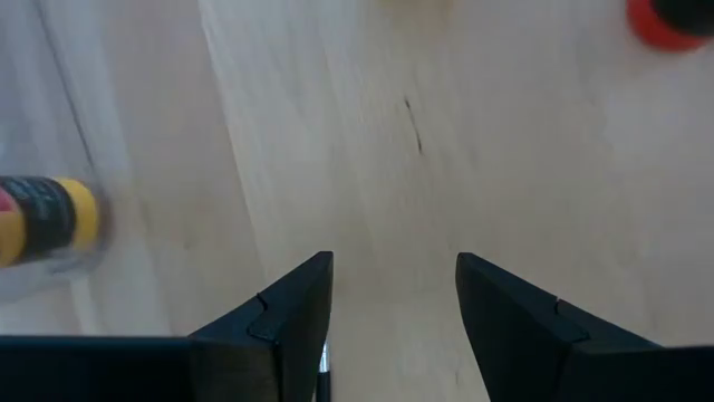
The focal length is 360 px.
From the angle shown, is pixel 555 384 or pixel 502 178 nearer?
pixel 555 384

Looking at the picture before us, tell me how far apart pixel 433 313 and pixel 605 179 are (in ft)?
0.260

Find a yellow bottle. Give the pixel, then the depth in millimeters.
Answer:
(46, 218), 132 millimeters

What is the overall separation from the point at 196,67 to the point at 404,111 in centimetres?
8.9

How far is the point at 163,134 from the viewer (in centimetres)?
15.3

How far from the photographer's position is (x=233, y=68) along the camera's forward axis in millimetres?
147

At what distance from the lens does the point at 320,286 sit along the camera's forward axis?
8.6 cm

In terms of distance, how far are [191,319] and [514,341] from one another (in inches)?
5.31

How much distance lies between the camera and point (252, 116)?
147 mm

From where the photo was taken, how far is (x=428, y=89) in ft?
0.446

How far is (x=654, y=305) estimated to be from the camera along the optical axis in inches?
5.02

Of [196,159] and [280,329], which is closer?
[280,329]

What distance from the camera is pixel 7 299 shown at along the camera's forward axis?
0.169 metres

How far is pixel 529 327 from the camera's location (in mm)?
67

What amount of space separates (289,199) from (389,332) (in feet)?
0.217

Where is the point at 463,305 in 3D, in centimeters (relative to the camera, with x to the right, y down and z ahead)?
(2.9, 2.8, 10.0)

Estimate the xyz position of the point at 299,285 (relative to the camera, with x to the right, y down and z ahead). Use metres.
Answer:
(-0.013, 0.018, 0.080)

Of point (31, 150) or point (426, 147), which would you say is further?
point (31, 150)
